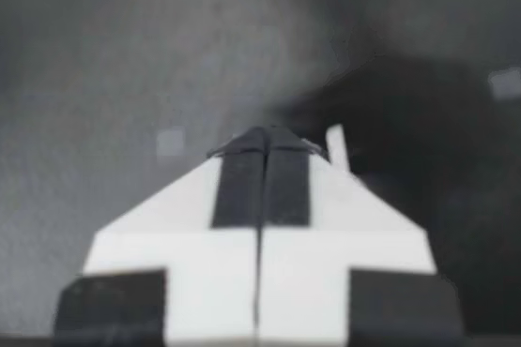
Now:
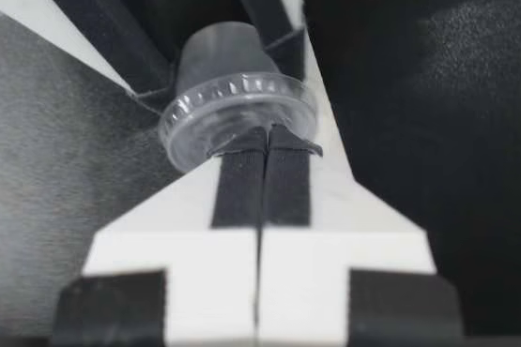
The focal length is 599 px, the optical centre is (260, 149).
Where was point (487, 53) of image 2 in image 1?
[447, 228]
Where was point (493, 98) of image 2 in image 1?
[447, 251]
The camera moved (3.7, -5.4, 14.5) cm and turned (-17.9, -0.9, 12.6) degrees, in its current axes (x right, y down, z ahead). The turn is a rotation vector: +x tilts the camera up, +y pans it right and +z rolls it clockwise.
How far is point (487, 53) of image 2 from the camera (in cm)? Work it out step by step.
In image 1: (447, 228)
Lens distortion: small
With the camera's turn undone = (447, 228) rotated by (17.9, 0.9, -12.6) degrees = (453, -5)
Disparity in y = -5 − 53 = -58 px
Pixels from centre = -5 − 149 = -154 px
Depth = (focal length × move down − pixels from centre × move ahead) / disparity = (599 × (-5.4) − (-154) × 14.5) / (-58) = (-3234.6 − (-2233)) / (-58) = -1001.6 / (-58) = 17.3 cm
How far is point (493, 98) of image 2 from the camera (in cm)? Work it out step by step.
In image 1: (447, 251)
Lens distortion: small
With the camera's turn undone = (447, 251) rotated by (17.9, 0.9, -12.6) degrees = (456, 19)
Disparity in y = 19 − 98 = -79 px
Pixels from centre = 19 − 149 = -130 px
Depth = (focal length × move down − pixels from centre × move ahead) / disparity = (599 × (-5.4) − (-130) × 14.5) / (-79) = (-3234.6 − (-1885)) / (-79) = -1349.6 / (-79) = 17.1 cm
